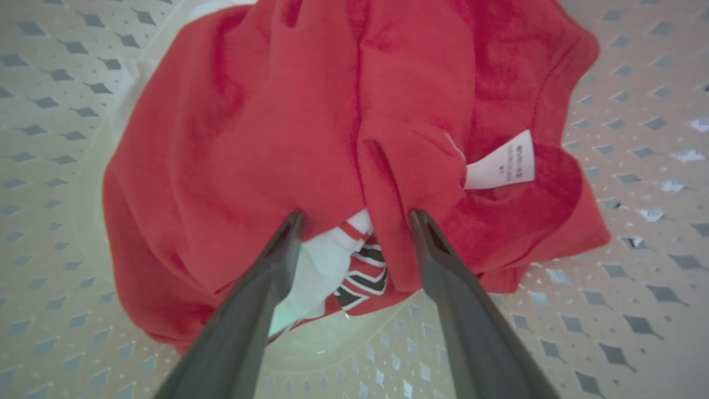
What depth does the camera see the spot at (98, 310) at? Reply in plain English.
Along the camera's viewing axis, the spot at (98, 310) is 13.3 cm out.
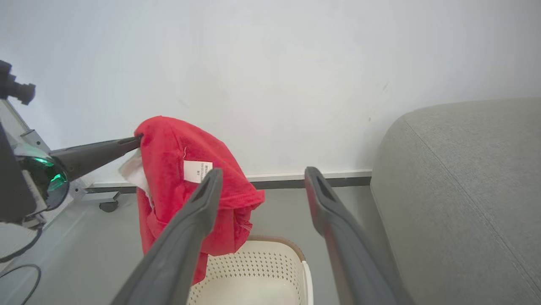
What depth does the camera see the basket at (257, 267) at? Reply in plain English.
Along the camera's viewing axis, the basket at (257, 267) is 48.7 cm out.
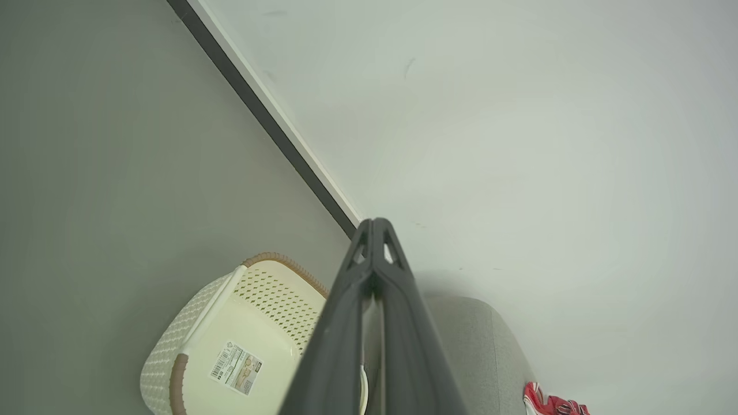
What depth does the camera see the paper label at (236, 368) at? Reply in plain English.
Along the camera's viewing axis, the paper label at (236, 368) is 44.4 cm out.
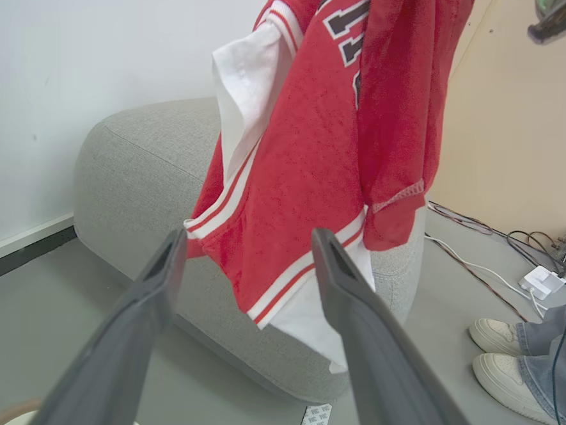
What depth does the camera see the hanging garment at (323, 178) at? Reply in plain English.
Along the camera's viewing axis, the hanging garment at (323, 178) is 19.0 cm out.
